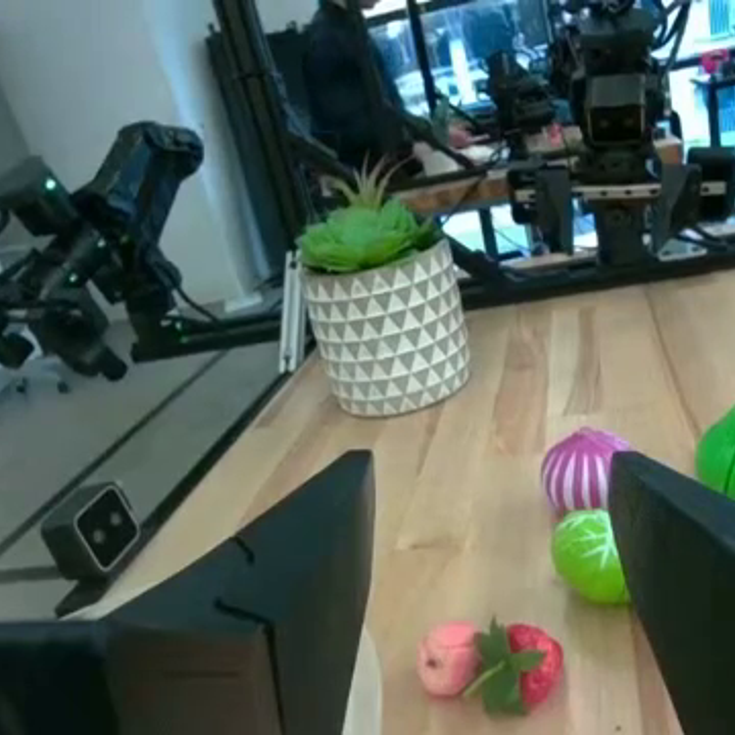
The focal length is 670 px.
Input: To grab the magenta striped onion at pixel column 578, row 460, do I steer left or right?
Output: right
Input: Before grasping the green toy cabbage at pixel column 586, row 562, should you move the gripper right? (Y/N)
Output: Y.
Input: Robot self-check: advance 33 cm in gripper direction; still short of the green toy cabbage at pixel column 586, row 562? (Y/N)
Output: N.
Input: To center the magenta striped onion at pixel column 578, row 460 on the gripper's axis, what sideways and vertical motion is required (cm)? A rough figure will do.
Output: right: 6, down: 12
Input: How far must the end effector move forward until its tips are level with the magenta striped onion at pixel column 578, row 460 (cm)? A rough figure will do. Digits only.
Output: 24
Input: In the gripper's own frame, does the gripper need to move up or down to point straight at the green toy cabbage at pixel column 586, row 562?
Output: down
